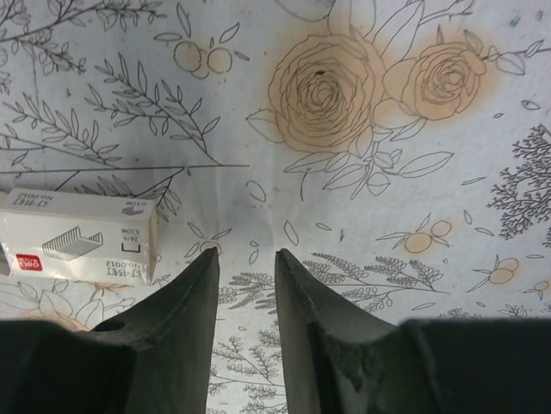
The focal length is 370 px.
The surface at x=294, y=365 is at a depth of 91 millimeters.
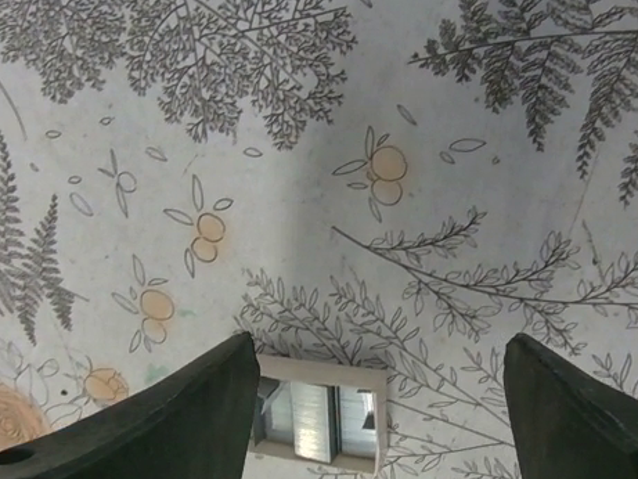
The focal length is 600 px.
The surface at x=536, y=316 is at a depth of 160 millimeters.
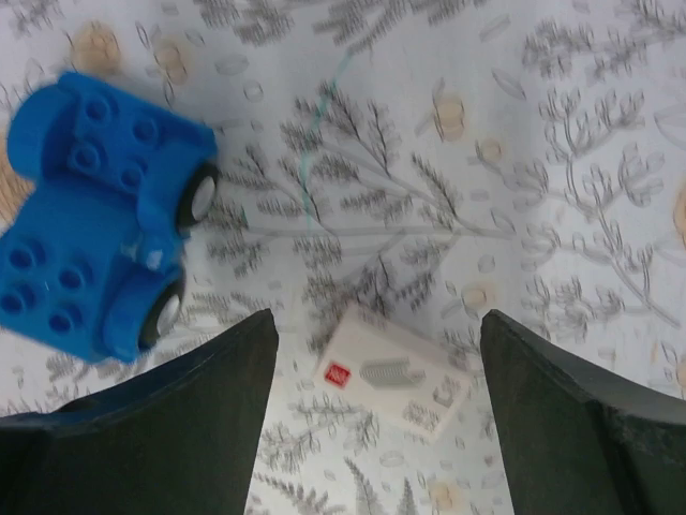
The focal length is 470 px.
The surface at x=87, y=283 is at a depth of 153 millimeters.
